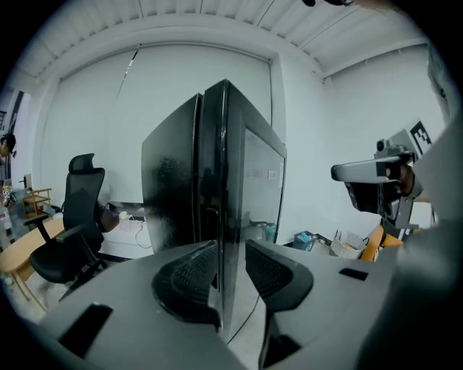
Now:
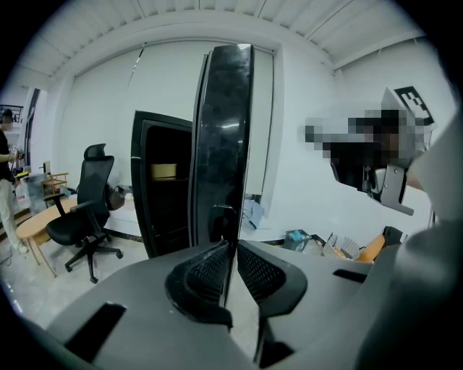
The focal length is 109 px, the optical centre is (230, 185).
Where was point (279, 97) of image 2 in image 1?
[279, 105]
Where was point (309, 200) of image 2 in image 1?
[312, 202]
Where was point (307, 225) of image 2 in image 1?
[312, 226]
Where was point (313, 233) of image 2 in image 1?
[316, 232]
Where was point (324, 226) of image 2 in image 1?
[325, 225]
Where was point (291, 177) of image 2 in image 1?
[296, 182]
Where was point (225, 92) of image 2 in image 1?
moved
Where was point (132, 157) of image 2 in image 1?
moved
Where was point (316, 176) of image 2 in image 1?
[316, 179]
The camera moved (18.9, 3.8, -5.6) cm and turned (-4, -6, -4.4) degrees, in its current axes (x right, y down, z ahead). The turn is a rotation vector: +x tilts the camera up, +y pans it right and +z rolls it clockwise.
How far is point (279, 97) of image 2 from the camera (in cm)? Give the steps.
Match in image 1: (279, 105)
Lens distortion: too large to triangulate
Depth by eye ~ 93.2 cm
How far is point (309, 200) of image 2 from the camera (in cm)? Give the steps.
Match in image 1: (312, 202)
Lens distortion: too large to triangulate
Depth by eye ~ 115.7 cm
